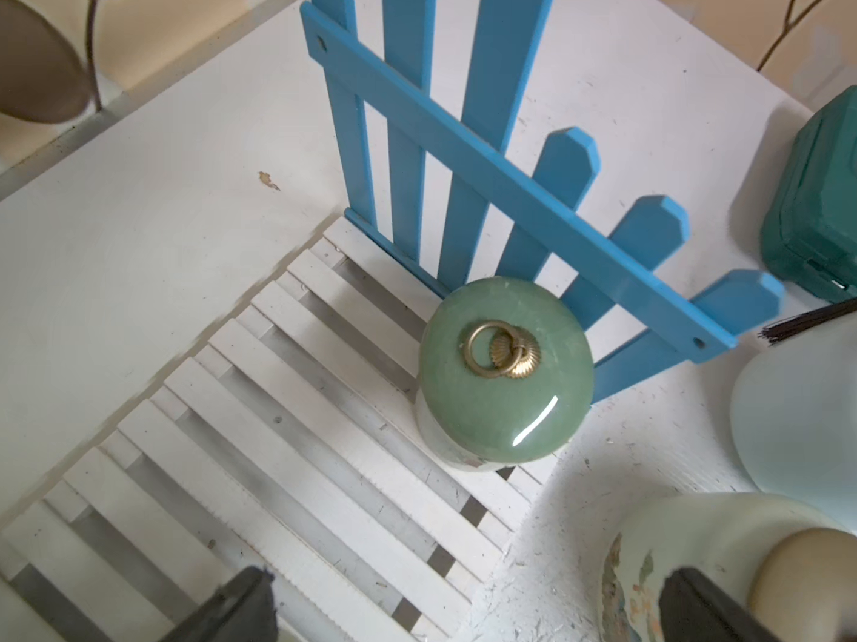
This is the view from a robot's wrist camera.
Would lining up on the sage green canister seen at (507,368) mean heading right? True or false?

true

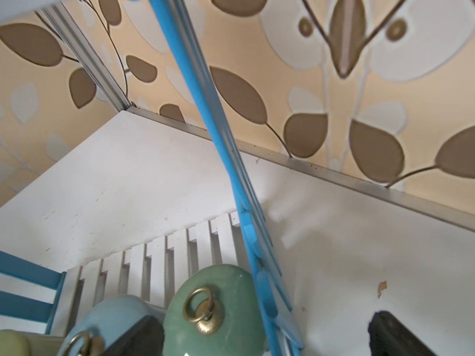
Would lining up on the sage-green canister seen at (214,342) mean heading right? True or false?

false

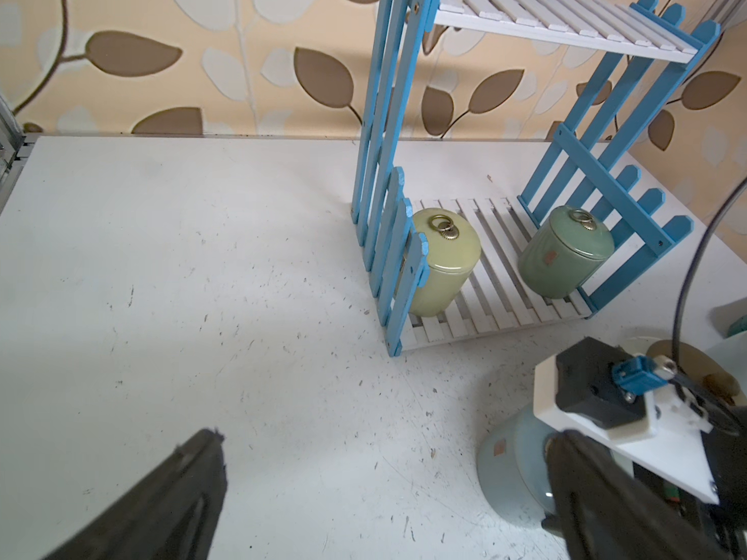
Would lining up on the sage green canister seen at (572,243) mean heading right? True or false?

true

